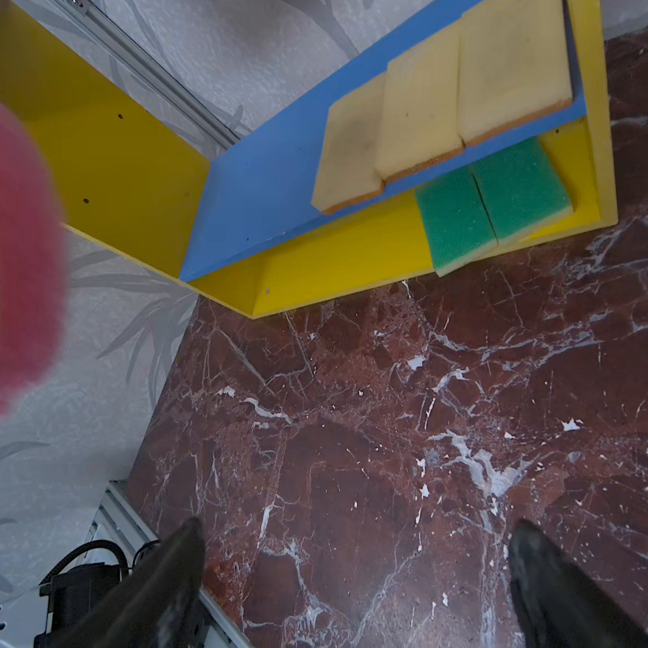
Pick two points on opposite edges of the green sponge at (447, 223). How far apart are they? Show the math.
Physical span ≈ 6.6 cm
Edge pixels: (425, 232), (484, 209)
Span in pixels = √((484 − 425)² + (232 − 209)²) = 63 px
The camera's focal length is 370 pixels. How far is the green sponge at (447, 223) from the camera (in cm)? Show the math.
Depth = focal length × physical span ÷ span in pixels = 370 × 6.6 ÷ 63 = 38.8 cm
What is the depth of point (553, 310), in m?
0.340
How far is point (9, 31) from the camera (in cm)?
39.7
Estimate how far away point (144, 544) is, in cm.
60.0
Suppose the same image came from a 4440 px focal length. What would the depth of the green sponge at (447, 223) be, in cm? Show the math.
Depth = focal length × physical span ÷ span in pixels = 4440 × 6.6 ÷ 63 = 465.1 cm
